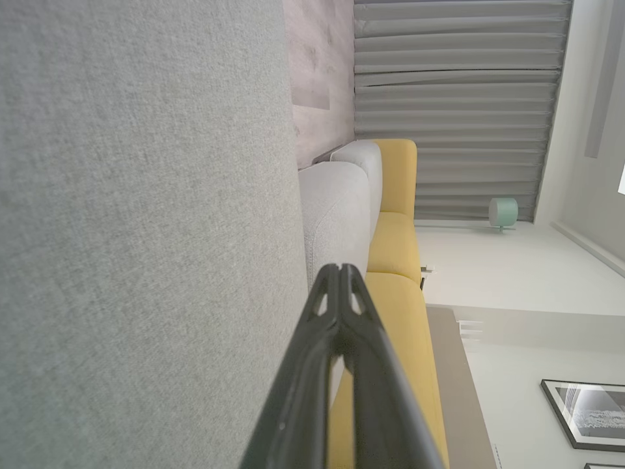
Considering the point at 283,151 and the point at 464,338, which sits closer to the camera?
the point at 283,151

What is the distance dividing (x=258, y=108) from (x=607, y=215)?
11.214ft

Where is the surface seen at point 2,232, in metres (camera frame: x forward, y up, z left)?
(0.098, 0.001, 0.093)

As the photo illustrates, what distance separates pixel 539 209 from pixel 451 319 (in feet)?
7.617

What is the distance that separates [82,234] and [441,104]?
364.5 centimetres

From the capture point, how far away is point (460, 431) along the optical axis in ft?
3.676

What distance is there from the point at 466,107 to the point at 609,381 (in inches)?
104.53

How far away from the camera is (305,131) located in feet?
5.550

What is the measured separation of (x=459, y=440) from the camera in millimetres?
1087

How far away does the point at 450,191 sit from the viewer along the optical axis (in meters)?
3.465

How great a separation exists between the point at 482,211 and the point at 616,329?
76.62 inches

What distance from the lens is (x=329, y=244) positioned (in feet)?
2.273

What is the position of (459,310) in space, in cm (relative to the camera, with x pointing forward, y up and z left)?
(189.8, -47.2, -91.8)

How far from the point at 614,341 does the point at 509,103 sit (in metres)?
2.377

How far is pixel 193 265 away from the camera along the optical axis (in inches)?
7.16

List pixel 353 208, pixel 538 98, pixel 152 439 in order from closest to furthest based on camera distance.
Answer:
pixel 152 439 < pixel 353 208 < pixel 538 98

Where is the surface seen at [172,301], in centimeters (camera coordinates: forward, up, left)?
(16.6, -3.4, 7.1)

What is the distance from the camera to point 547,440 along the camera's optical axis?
4.213ft

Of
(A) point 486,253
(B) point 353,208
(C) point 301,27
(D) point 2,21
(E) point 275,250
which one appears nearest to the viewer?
(D) point 2,21

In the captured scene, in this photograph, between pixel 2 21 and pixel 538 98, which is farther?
pixel 538 98

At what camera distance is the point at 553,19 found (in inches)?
108.54

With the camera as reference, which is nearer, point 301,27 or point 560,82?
point 301,27

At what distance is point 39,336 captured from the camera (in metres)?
0.108
